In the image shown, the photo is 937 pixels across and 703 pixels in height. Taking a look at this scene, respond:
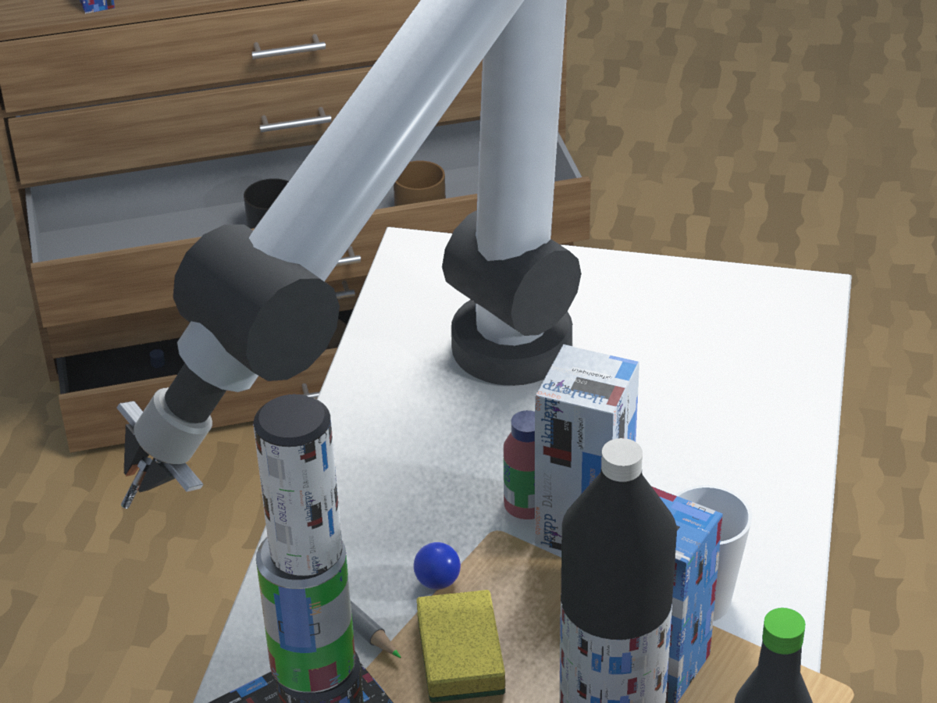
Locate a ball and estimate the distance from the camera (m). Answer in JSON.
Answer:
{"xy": [436, 565], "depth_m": 1.680}

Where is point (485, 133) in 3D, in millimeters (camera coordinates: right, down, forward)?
(16, -208, 1795)

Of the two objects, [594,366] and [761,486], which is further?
[761,486]

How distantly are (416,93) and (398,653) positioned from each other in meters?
0.484

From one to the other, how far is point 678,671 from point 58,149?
62.06 inches

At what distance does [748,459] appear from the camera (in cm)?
183.4

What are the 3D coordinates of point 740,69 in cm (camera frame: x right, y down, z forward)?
(55.1, -57.0, 380.3)

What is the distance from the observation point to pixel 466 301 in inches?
78.22

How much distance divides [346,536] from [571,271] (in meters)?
0.357

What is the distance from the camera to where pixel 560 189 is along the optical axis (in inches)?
111.64

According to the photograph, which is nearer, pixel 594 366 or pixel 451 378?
pixel 594 366

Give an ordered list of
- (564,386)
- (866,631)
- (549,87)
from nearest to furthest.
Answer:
(564,386)
(549,87)
(866,631)

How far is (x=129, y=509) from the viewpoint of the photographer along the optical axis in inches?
112.18

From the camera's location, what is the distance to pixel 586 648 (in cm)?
146.8

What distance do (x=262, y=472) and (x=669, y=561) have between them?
1.079 feet

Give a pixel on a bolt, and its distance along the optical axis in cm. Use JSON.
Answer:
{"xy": [137, 482], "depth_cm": 167.6}

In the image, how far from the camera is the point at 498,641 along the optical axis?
1.623 meters

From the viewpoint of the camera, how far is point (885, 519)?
2799 millimetres

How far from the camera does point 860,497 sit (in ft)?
9.306
